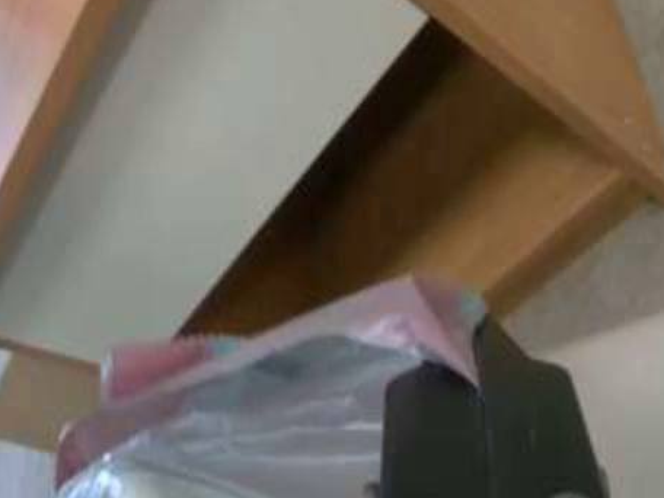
<question>What's the depth to point x=322, y=270? (Unit: centimetres) Reply in plain English.</question>
<answer>Depth: 83.6 cm.</answer>
<question>From this vantage point, how far off is point x=118, y=99? (Unit: centimetres) Reply in plain English.</question>
<answer>Close to 43.5 cm.</answer>
<question>In this picture, how far from the camera is point x=187, y=306? (Unit: centimetres) Reply in plain English.</question>
<answer>Roughly 59.2 cm from the viewpoint.</answer>
